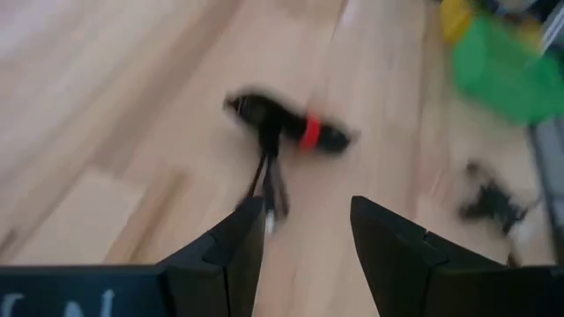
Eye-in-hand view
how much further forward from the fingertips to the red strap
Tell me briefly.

Still 13.5 cm.

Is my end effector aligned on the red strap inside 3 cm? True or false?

True

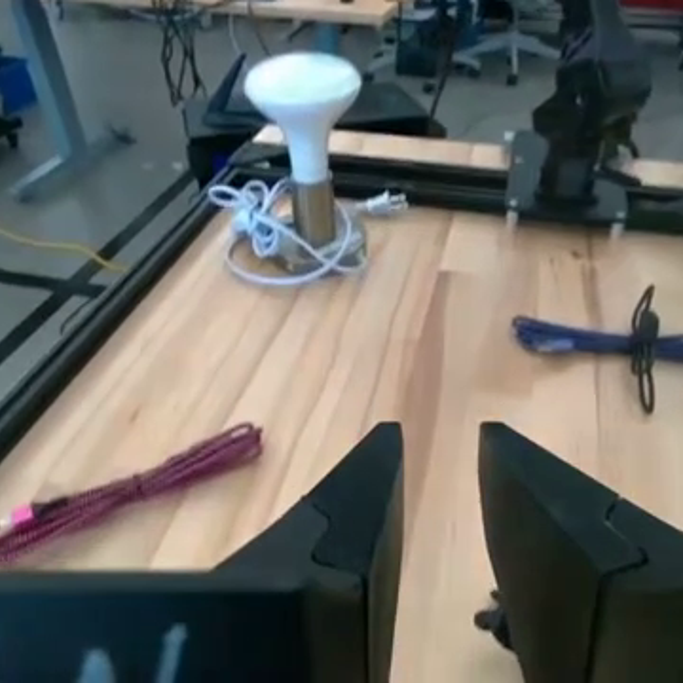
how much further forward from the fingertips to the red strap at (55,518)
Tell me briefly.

Still 19.9 cm.

